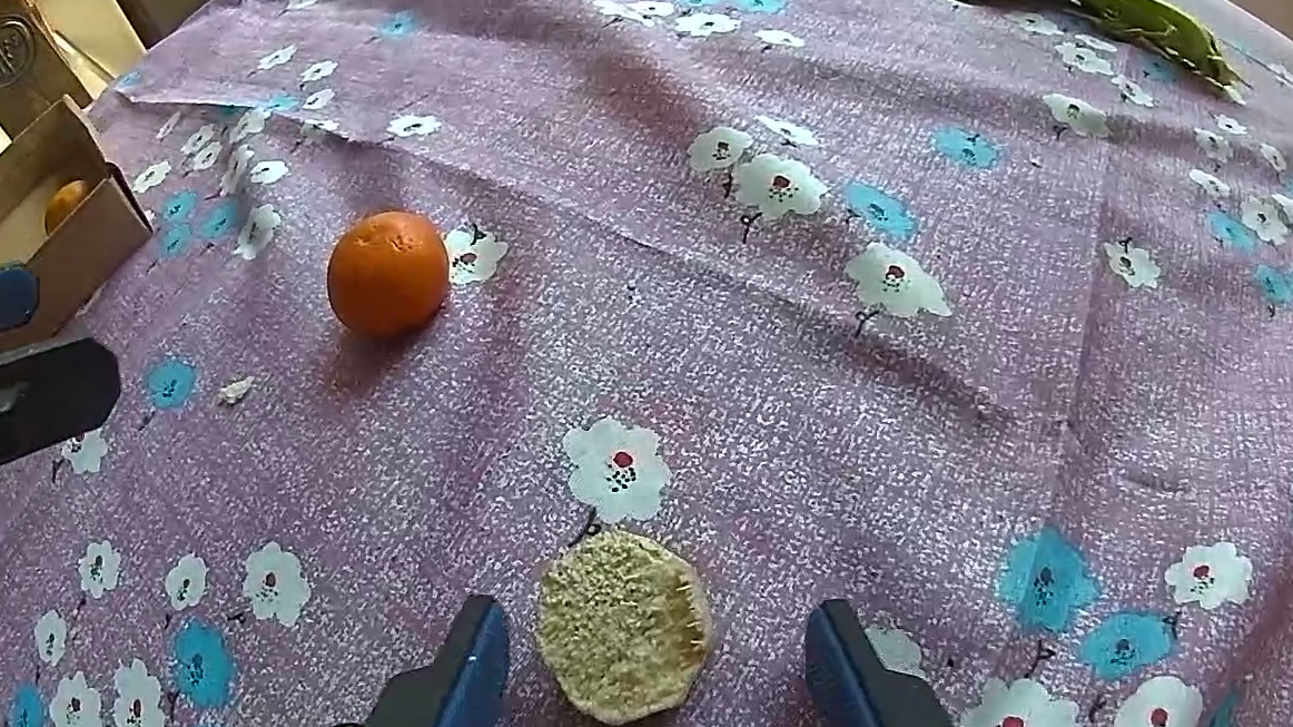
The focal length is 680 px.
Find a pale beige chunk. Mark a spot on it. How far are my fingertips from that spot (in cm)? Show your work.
Where the fingertips would meet: pixel (658, 621), depth ≈ 12.9 cm
Pale beige chunk: pixel (622, 607), depth ≈ 11.1 cm
Forward = object depth − fingertip depth = 11.1 − 12.9 = -1.8 cm
Right of the fingertips ≈ -0.6 cm
Down from the fingertips ≈ -0.8 cm
Total distance = √(forward² + right² + down²) = √((-1.8)² + (-0.6)² + (-0.8)²) = 2.1 cm
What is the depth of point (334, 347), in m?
0.176
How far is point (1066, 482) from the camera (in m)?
0.134
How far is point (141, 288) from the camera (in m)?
0.207
